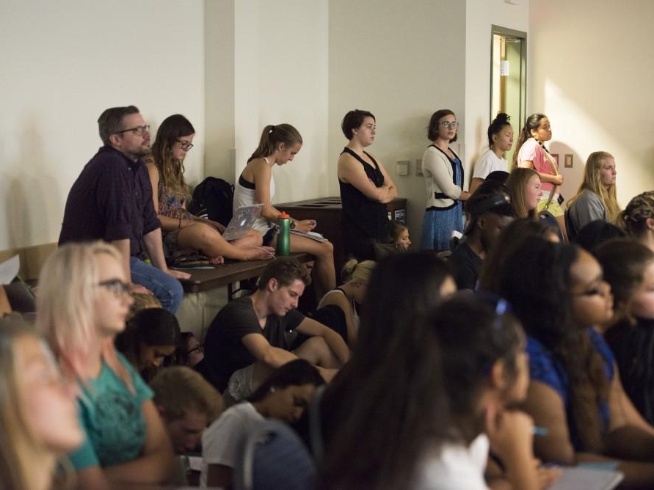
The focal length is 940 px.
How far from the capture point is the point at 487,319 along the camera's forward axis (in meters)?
1.74

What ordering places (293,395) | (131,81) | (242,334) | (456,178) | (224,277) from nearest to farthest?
(293,395) < (242,334) < (224,277) < (131,81) < (456,178)

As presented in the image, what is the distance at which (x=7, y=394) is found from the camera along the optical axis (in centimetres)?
152

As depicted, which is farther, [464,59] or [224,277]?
[464,59]

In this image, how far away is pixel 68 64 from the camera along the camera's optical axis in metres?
5.50

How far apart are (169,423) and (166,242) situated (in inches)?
108

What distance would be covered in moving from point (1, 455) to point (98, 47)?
460 cm

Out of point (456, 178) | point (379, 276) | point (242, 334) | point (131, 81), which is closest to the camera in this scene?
point (379, 276)

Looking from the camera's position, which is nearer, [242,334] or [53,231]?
[242,334]

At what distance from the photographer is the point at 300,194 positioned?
26.6 ft

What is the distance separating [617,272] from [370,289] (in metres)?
1.07

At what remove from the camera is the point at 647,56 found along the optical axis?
9.33m

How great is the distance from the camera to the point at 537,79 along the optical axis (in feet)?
32.2

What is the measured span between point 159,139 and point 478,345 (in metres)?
4.11

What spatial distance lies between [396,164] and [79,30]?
132 inches

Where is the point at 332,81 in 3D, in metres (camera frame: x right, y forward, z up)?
(0.05, 8.34, 1.45)

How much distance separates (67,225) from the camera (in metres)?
4.35

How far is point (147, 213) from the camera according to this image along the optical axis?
4612 mm

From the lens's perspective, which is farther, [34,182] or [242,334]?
[34,182]

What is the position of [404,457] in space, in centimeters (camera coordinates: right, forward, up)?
(13, 158, -36)

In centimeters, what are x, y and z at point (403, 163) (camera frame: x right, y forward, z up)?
(66, 809, 70)

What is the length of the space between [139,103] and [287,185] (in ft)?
6.62

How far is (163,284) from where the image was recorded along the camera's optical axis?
14.7ft
